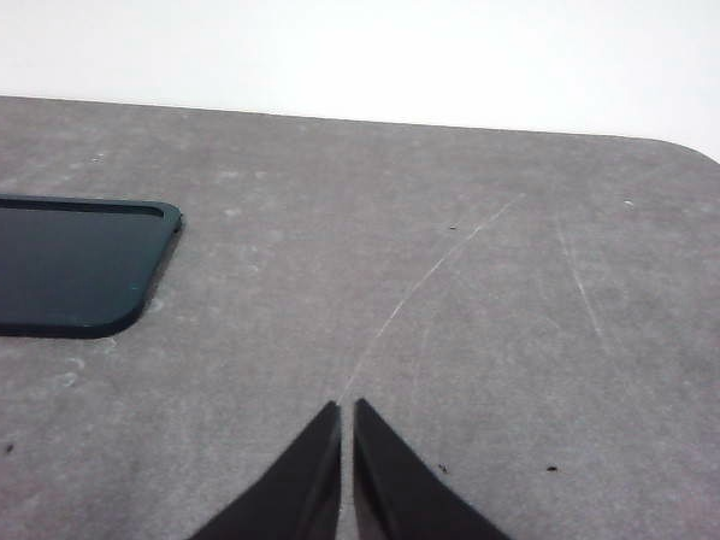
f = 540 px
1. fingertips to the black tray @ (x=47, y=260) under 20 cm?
nope
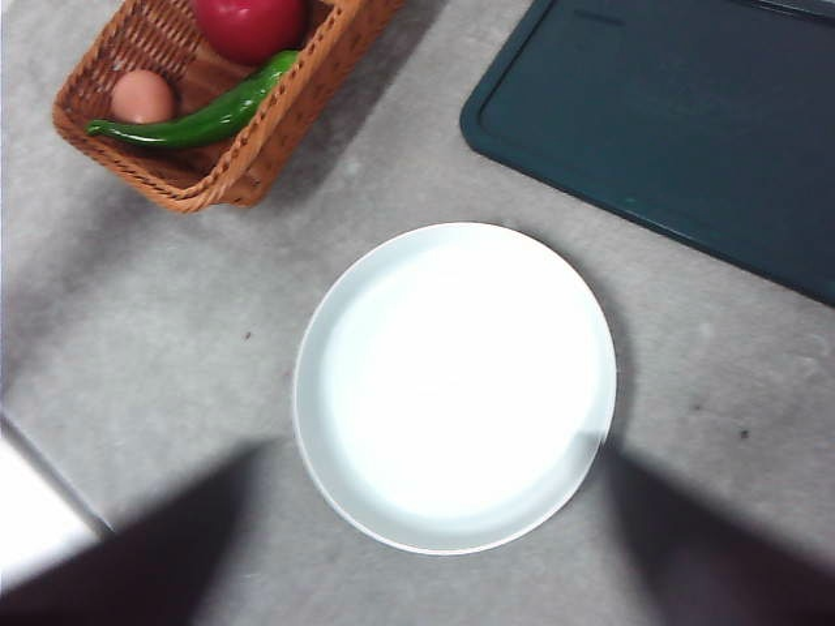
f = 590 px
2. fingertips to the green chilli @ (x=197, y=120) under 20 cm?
nope
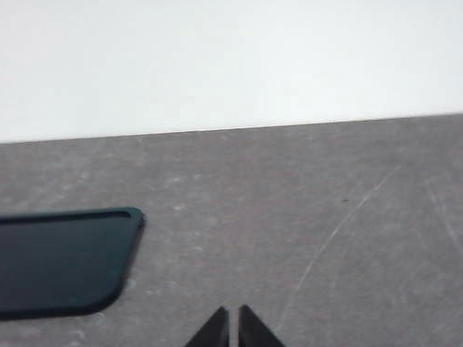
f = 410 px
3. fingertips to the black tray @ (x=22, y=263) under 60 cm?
yep
